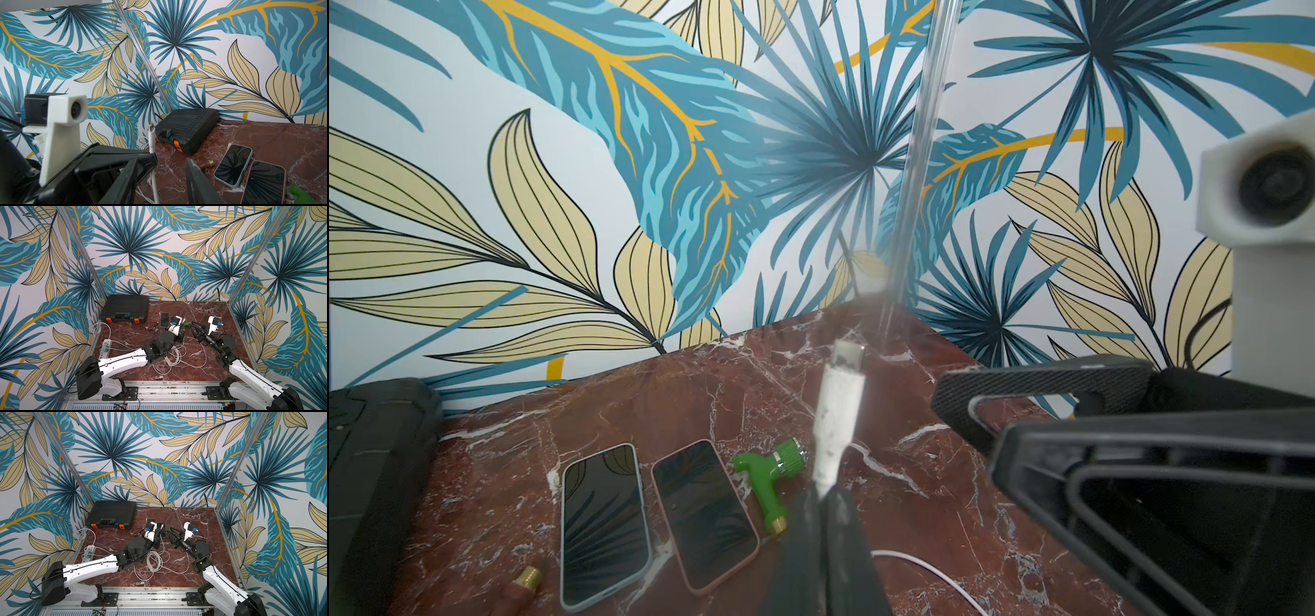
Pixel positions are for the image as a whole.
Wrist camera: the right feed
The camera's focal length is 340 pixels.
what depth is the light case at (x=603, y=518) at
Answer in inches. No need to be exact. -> Somewhere near 14 inches.
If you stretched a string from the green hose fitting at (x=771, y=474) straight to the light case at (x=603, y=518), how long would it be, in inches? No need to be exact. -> About 7 inches.
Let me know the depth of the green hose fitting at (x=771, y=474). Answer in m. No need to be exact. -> Close to 0.40 metres.
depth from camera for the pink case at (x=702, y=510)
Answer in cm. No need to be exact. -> 37 centimetres, roughly.
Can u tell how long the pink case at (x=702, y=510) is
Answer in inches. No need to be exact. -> My estimate is 6 inches.
